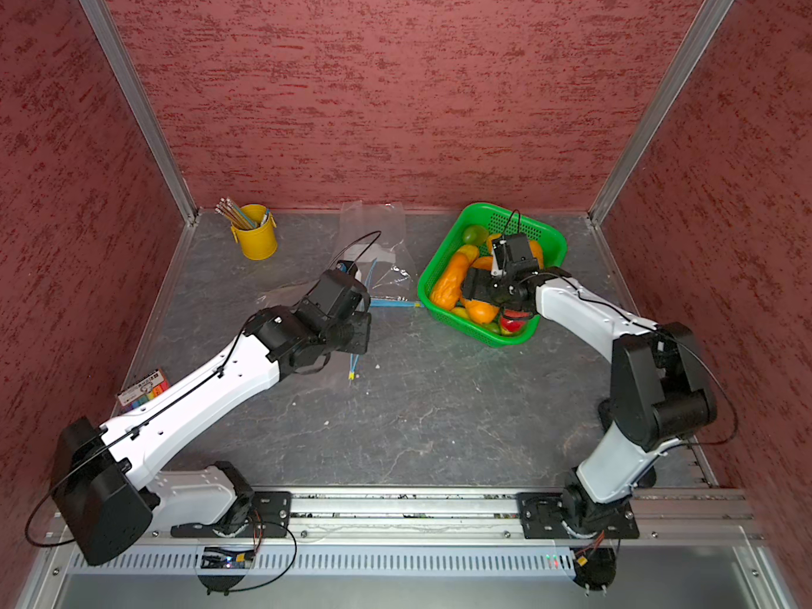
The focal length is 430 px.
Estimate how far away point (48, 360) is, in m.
0.734
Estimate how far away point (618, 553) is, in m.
0.720
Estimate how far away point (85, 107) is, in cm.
82.7
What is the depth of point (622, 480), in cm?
58.6
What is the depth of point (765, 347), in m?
0.735
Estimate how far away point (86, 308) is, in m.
0.836
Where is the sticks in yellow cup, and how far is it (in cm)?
(225, 206), 99.8 cm
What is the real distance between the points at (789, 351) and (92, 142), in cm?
130.2
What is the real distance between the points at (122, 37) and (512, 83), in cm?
83.6
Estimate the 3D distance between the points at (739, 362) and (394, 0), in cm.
93.5
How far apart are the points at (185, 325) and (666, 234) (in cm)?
113.8
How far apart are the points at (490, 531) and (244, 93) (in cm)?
101.7
